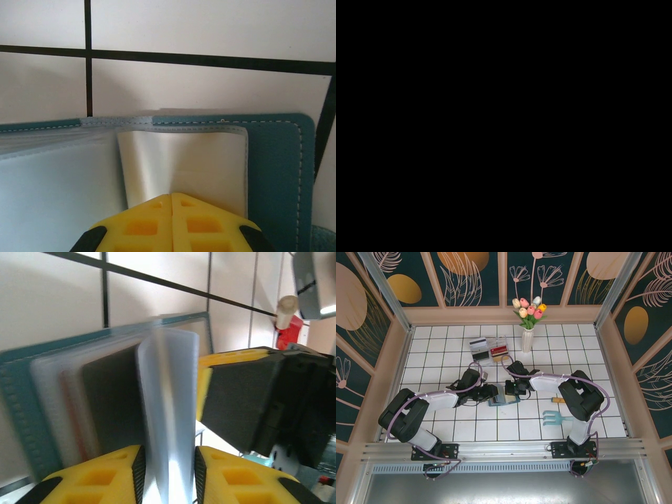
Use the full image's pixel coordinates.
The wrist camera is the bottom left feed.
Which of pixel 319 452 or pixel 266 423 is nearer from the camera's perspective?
pixel 319 452

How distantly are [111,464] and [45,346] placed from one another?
2.26 inches

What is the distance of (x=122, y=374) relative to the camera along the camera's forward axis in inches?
4.30

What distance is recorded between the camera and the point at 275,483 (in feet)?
0.199

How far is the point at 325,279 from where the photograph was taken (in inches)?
4.16

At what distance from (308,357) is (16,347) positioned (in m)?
0.136

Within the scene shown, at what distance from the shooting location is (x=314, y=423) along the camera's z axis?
10.0 cm

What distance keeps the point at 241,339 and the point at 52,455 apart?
0.218m

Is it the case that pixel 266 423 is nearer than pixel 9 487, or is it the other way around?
pixel 9 487

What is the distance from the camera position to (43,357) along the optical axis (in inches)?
3.38

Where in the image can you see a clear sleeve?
(173, 409)

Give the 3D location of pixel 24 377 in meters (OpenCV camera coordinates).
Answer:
(-0.056, -0.001, 0.080)

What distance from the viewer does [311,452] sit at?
9.4 cm

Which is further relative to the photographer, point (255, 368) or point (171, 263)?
point (171, 263)

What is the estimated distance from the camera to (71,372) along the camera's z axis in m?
0.091

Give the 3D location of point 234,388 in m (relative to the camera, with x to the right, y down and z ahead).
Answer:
(0.037, 0.005, 0.116)

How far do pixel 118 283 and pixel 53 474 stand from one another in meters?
0.095

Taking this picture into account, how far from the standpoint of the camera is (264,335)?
29.3cm
